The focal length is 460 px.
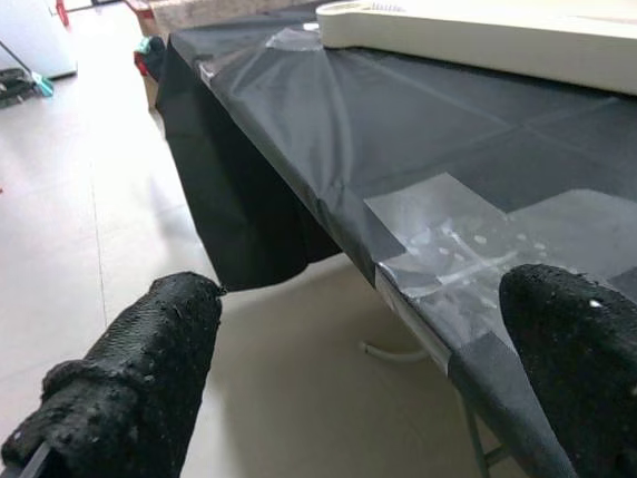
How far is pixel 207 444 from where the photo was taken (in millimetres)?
880

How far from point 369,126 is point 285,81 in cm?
13.7

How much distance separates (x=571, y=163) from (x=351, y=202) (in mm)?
123

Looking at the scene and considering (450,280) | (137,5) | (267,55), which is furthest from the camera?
(137,5)

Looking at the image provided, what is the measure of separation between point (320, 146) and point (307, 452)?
71.3 cm

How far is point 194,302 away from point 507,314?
0.067 m

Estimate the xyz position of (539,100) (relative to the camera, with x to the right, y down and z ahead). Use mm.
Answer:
(158, -99, 318)

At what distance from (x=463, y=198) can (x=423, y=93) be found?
156 millimetres

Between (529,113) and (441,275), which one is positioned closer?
(441,275)

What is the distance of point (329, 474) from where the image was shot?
0.808m

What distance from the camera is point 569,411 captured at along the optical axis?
7.5cm

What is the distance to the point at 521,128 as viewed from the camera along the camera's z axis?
28.5 cm

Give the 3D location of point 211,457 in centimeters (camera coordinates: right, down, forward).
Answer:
(-20.5, 41.8, 85.8)

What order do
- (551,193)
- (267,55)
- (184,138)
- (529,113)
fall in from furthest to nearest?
1. (184,138)
2. (267,55)
3. (529,113)
4. (551,193)

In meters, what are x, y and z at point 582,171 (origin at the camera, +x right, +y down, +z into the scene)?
(0.141, -0.036, 0.236)

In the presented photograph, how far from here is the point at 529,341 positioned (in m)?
0.089

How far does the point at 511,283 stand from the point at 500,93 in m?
0.289

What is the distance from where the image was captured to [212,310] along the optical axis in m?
0.098

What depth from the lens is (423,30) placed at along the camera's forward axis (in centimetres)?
41.5

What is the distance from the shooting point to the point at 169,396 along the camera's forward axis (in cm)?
7.2

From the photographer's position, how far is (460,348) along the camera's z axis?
0.163 meters

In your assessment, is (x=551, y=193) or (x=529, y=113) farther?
(x=529, y=113)

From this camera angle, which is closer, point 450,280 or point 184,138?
point 450,280
